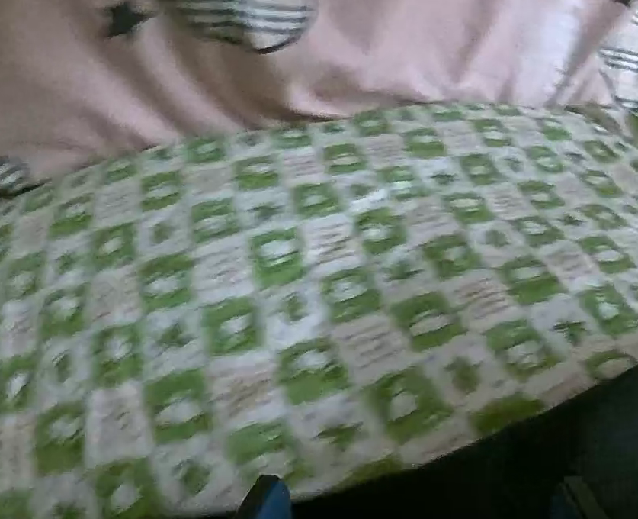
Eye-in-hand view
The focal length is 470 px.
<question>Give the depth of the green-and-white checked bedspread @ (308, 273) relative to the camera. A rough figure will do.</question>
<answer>Close to 0.33 meters.</answer>
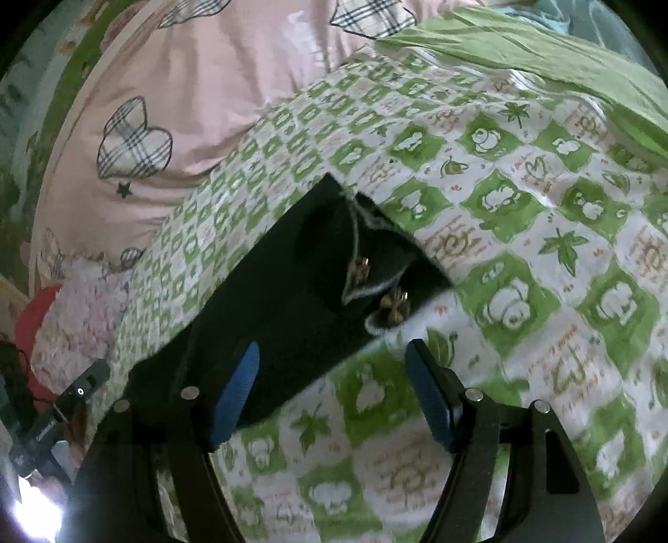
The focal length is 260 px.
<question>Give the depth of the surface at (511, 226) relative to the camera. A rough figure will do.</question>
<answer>Close to 0.11 meters.</answer>
